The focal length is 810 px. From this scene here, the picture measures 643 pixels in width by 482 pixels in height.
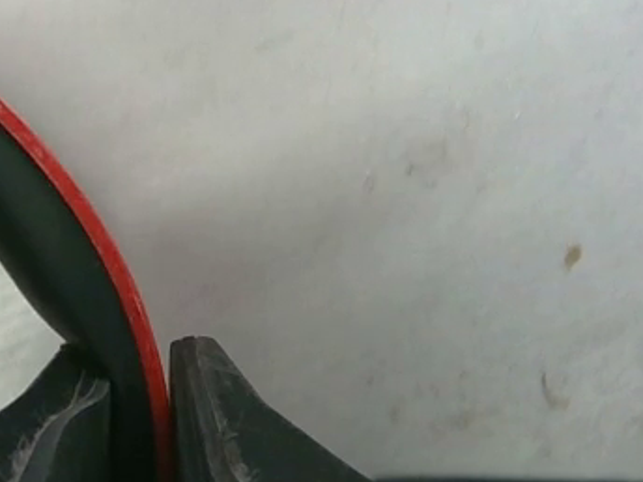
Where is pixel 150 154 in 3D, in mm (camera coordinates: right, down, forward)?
(-36, -18, 167)

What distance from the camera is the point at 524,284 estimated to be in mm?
181

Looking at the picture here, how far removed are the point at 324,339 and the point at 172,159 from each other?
0.161 ft

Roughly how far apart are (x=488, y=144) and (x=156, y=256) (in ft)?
0.243

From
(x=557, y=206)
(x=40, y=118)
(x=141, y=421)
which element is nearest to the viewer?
(x=141, y=421)

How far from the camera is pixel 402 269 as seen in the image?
0.176 metres

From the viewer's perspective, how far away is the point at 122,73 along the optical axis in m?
0.167

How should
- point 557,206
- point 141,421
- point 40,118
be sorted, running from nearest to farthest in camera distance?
point 141,421 → point 40,118 → point 557,206

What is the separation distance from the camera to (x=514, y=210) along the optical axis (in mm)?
182

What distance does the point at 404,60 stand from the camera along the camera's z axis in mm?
179

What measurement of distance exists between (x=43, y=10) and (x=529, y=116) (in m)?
0.105

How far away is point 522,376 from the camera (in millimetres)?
180

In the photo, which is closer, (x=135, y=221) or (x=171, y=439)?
(x=171, y=439)

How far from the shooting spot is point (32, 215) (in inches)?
4.51

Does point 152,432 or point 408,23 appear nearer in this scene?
point 152,432

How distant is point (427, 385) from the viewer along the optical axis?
0.176 metres

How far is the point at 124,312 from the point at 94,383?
1.2 centimetres

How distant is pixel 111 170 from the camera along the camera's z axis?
16.5 centimetres

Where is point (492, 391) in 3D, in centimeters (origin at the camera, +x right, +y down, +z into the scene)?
(3.5, 3.1, 17.9)

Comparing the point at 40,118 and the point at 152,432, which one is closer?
the point at 152,432

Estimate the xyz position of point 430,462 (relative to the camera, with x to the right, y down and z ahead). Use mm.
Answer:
(22, 46, 175)

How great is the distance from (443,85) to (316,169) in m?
0.032

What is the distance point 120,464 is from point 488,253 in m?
0.096
